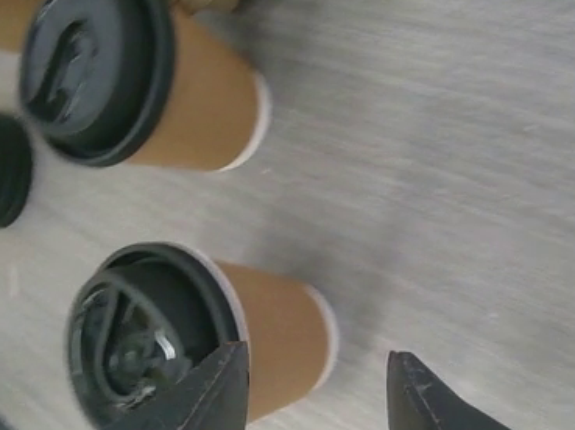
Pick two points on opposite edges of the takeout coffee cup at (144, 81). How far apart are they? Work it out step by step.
Real size ≈ 8.2 cm
Edge pixels: (78, 162), (194, 22)
Apparent size = √((194 - 78)² + (162 - 22)²) = 182 px
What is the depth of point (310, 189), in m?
0.319
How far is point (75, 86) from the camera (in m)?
0.259
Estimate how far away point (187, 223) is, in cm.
36.4
